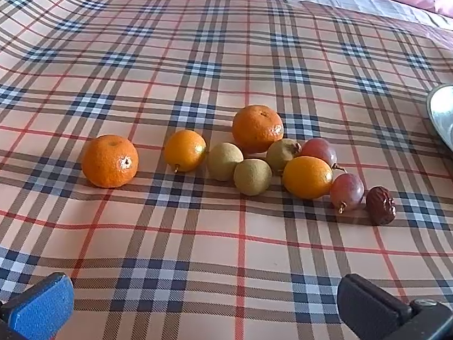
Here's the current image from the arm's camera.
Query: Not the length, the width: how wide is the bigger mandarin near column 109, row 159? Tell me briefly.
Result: Roughly 4.3 cm.
